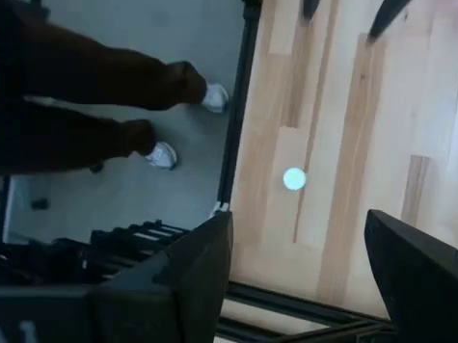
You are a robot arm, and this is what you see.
**Question:** How much distance separates the camera from the white cap?
**Answer:** 36.9cm

**Question:** aligned with the white cap within 4cm? (yes/no)
**Answer:** No

